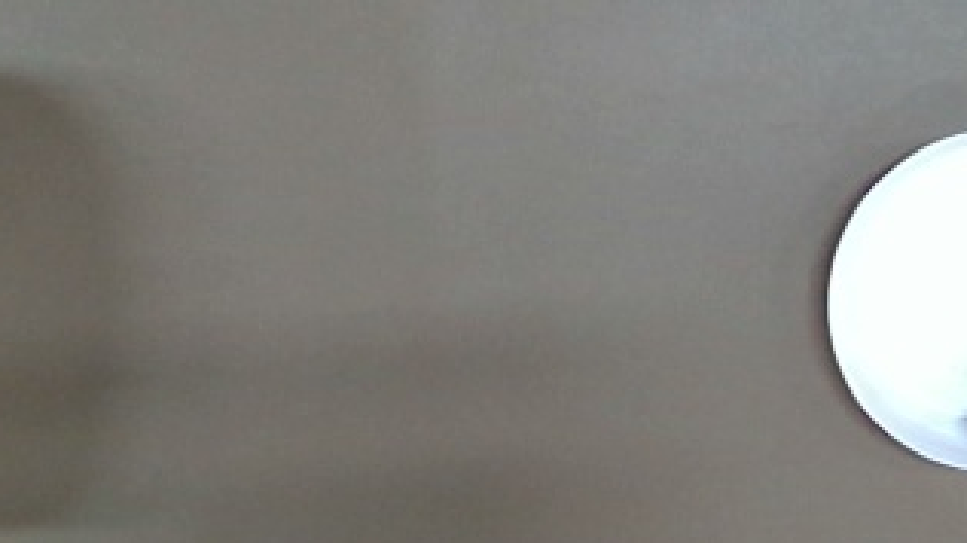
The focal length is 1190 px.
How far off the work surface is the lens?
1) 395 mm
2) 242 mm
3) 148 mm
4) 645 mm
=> 4) 645 mm
